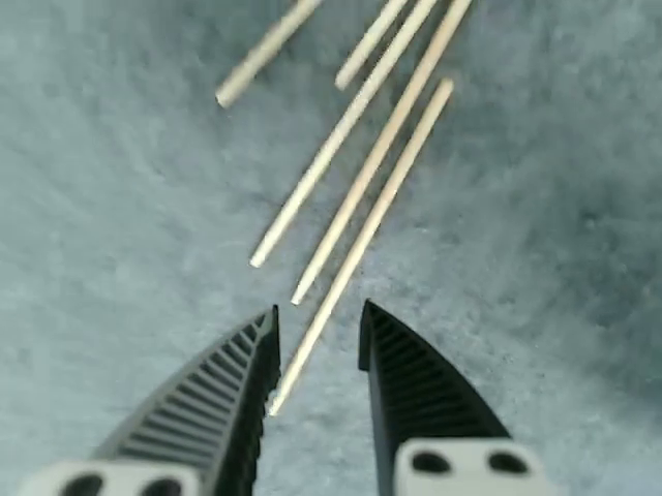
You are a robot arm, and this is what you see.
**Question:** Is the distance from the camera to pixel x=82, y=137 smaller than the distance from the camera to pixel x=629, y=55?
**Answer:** no

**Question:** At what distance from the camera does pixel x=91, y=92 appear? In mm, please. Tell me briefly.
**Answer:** 247 millimetres from the camera.

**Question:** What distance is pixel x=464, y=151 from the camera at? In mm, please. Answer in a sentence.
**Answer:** Its depth is about 209 millimetres.

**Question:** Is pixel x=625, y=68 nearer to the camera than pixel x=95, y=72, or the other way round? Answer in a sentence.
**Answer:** That's pixel x=625, y=68.

